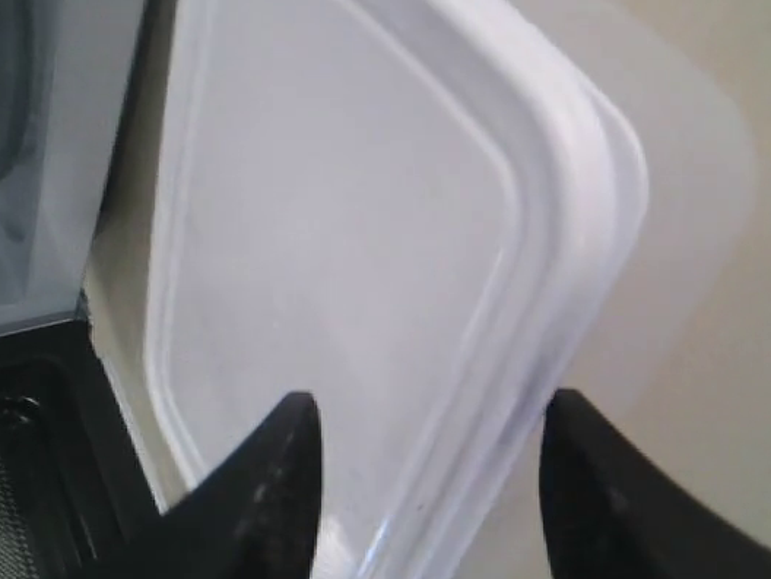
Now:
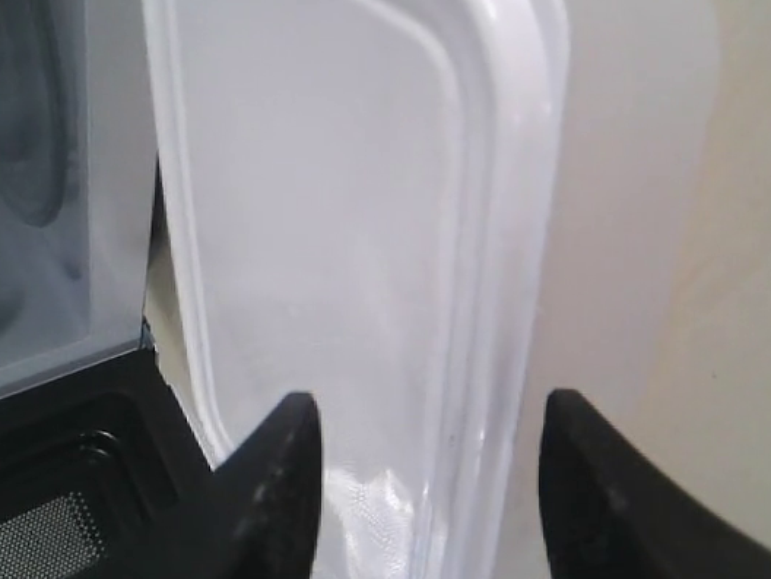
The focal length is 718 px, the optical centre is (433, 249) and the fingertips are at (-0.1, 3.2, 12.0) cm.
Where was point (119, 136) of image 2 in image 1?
[83, 103]
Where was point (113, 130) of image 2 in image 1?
[78, 96]
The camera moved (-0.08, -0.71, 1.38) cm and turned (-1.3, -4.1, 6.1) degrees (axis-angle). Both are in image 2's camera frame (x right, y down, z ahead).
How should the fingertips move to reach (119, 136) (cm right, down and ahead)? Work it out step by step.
Same point in image 1: (83, 103)
Lens distortion: small
Without the rotation = (83, 103) rotated by (1.3, 4.1, -6.1) degrees = (129, 125)
Shift in y = 125 - 136 = -11 px
Pixels from centre = 125 - 249 = -124 px
Depth = (focal length * move down - pixels from centre * move ahead) / shift = (718 * (-0.71) - (-124) * 1.38) / (-11) = (-509.78 - (-171.12)) / (-11) = -338.66 / (-11) = 30.8 cm
Right of the camera = (x - centre x) * depth / focal length = (119 - 433) * 30.8 / 718 = -13.5 cm
Down from the camera = (y - centre y) * depth / focal length = (136 - 249) * 30.8 / 718 = -4.8 cm
From the fingertips = (right, down, depth) - fingertips = (-13.5, -4.8, 30.8) - (-0.1, 3.2, 12.0) = (-13.4, -8.0, 18.8) cm
Would the fingertips close on that exact spot? no
